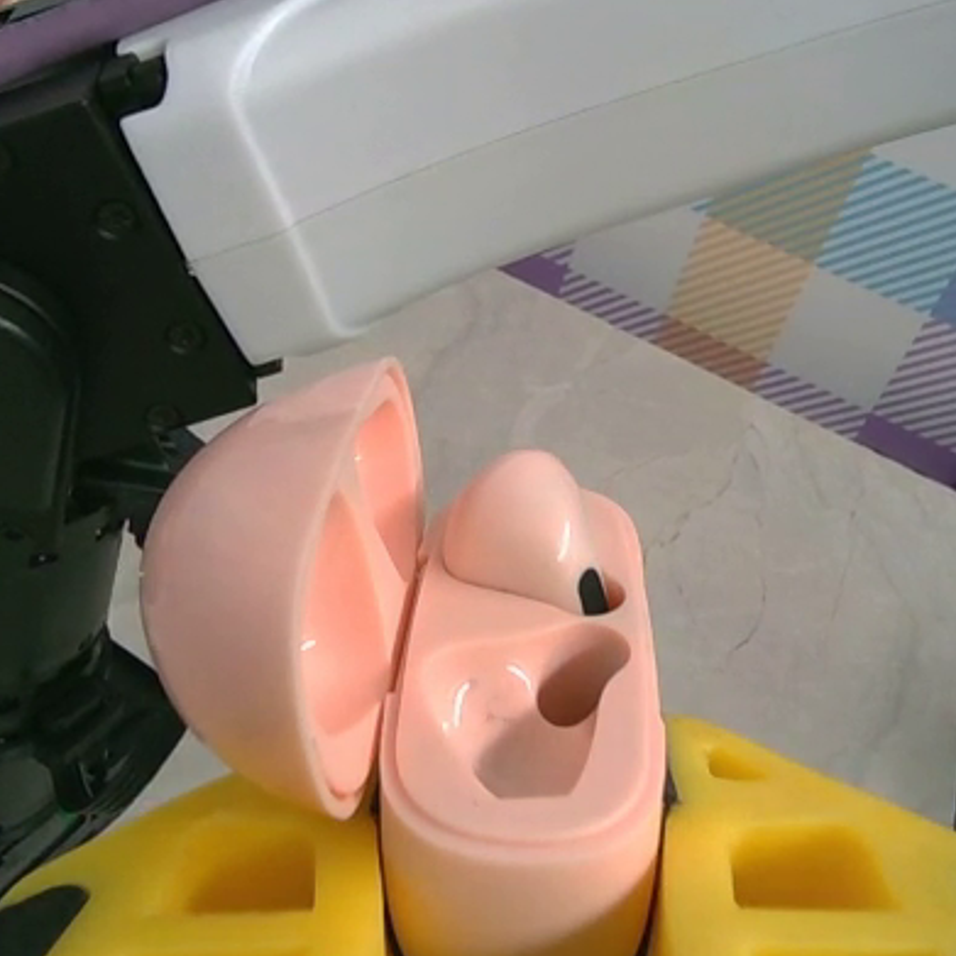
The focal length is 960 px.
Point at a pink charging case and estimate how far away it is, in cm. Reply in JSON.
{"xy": [321, 646], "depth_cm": 6.6}
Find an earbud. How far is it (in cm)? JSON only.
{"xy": [517, 536], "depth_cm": 8.0}
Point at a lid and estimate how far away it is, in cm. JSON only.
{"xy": [282, 544], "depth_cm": 6.0}
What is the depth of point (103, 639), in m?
0.24
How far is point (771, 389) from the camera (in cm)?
75.7
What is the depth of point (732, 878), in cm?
6.4
